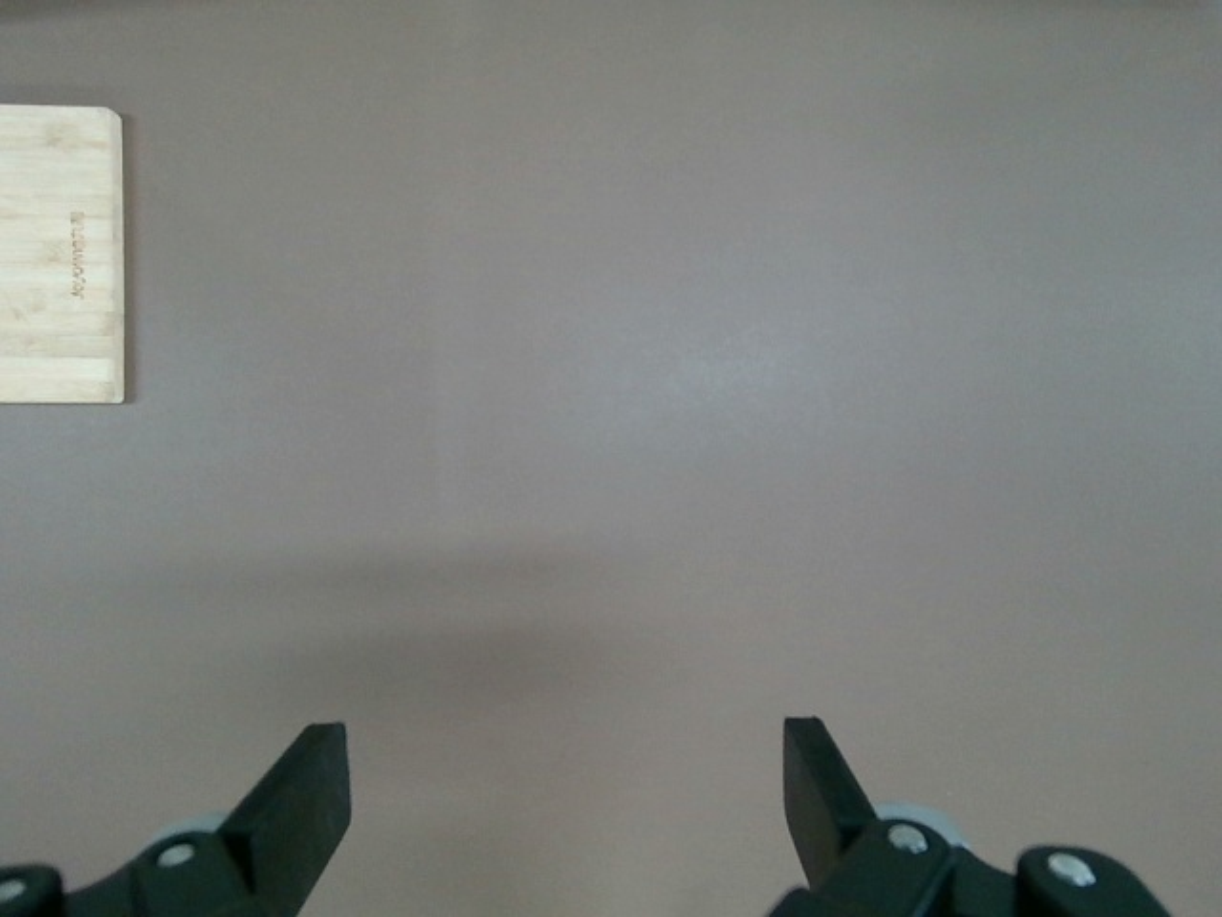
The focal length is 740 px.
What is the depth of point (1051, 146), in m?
0.624
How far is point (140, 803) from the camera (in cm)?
62.7
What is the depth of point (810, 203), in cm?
62.2
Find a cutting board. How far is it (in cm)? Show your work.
Position in the image: (62, 153)
Opposite edges: (62, 107), (62, 402)
Apparent size = 402 - 107 = 295 px
True size ~ 23.8 cm
Distance = focal length * true size / apparent size = 740 * 23.8 / 295 = 59.7 cm
